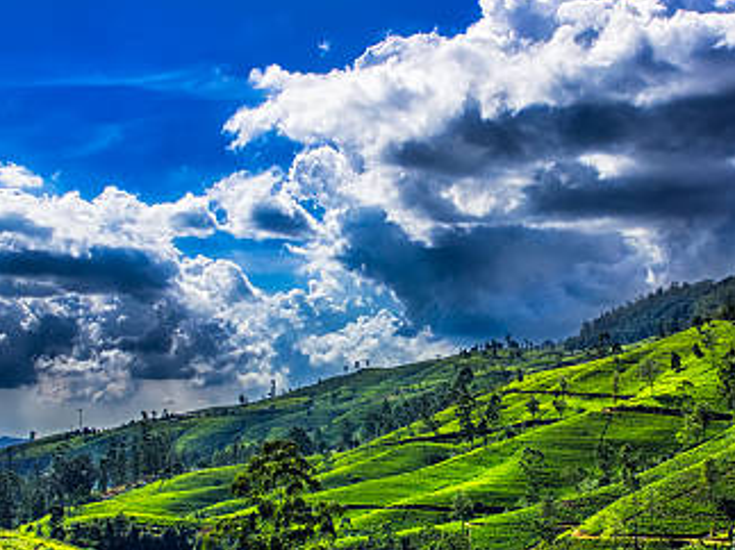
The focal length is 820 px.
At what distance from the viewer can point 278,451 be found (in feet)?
154

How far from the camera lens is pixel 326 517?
1827 inches

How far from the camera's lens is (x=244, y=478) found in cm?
4665

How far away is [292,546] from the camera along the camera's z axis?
46.4 meters

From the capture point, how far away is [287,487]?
4643cm
